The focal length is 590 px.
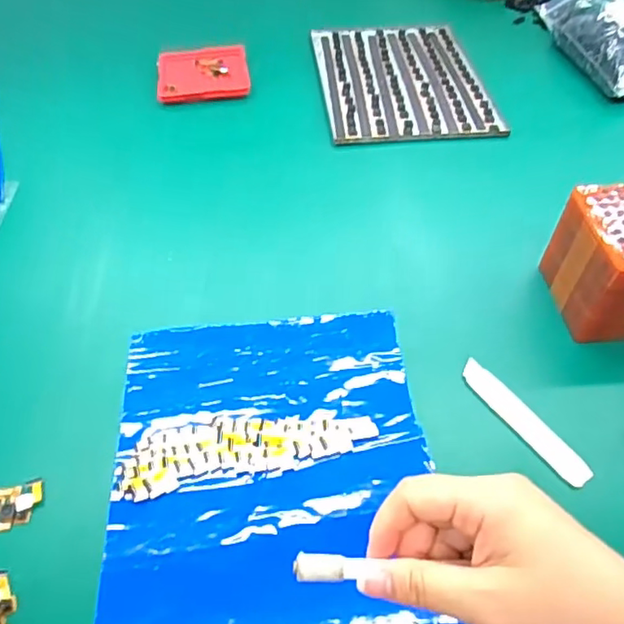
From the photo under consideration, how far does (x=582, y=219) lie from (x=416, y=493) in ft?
0.823

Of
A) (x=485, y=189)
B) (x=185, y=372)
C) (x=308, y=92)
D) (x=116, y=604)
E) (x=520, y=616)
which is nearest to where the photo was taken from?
(x=520, y=616)

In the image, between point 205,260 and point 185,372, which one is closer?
point 185,372

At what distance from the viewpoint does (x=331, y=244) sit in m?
0.501

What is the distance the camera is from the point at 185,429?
38.1cm

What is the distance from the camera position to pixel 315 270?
480 millimetres

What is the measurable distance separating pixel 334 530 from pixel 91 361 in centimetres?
21.2

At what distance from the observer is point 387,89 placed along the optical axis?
651mm

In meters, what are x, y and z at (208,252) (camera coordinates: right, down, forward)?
(-0.087, -0.050, 0.494)

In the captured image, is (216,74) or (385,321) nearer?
(385,321)

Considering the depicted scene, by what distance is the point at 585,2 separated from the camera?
0.691 m

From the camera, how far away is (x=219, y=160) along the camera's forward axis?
1.899 ft

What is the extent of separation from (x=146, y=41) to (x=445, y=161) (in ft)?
1.317

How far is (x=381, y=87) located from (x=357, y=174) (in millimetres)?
159

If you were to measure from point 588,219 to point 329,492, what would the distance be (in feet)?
0.827

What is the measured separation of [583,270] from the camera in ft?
1.341

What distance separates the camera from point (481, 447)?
0.369 meters

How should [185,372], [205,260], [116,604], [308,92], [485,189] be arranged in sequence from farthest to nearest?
[308,92] → [485,189] → [205,260] → [185,372] → [116,604]

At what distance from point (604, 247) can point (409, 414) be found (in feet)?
0.551

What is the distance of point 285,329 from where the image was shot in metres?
0.436

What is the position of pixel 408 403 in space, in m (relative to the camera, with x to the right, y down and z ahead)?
(0.064, 0.061, 0.393)

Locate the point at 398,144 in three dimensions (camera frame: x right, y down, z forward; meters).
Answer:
(0.086, -0.168, 0.589)

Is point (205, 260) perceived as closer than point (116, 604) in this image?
No
